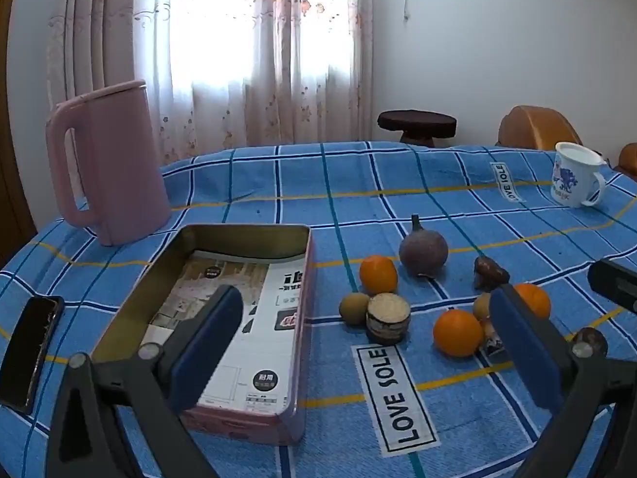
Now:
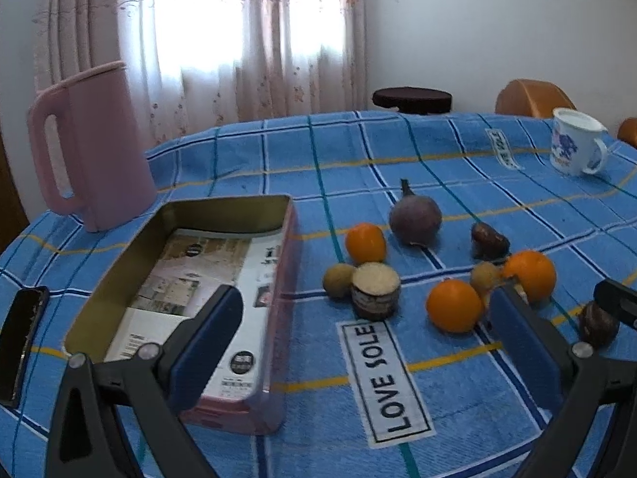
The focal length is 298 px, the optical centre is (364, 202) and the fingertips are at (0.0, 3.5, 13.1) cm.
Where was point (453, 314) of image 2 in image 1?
[456, 340]
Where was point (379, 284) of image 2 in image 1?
[392, 313]
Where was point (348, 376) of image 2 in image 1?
[363, 394]
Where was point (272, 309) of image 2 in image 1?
[299, 334]
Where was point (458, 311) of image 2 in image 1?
[461, 337]
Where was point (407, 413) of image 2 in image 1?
[415, 426]
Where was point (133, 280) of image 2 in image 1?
[154, 298]
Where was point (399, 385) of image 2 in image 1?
[408, 402]
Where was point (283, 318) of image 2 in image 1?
[305, 341]
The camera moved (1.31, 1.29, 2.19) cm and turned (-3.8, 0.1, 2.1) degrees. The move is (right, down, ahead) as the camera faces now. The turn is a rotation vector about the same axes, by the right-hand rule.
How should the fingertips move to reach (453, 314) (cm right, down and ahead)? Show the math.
Match in image 1: (456, 340)
Lens distortion: too large to triangulate
Depth ≈ 17.8 cm
Right of the camera ≈ 5.8 cm
Down from the camera ≈ 7.3 cm
From the fingertips = (right, down, depth) - fingertips = (5.8, 7.3, 17.8) - (0.0, 3.5, 13.1) = (5.8, 3.8, 4.7) cm
Would the fingertips close on that exact spot? no
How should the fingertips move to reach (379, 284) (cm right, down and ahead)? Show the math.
Match in image 1: (392, 313)
Lens distortion: too large to triangulate
Depth ≈ 19.6 cm
Right of the camera = (x - centre x) * depth / focal length = (379 - 364) * 19.6 / 298 = 1.0 cm
Down from the camera = (y - centre y) * depth / focal length = (284 - 202) * 19.6 / 298 = 5.4 cm
From the fingertips = (right, down, depth) - fingertips = (1.0, 5.4, 19.6) - (0.0, 3.5, 13.1) = (1.0, 1.9, 6.5) cm
Would the fingertips close on that exact spot? no
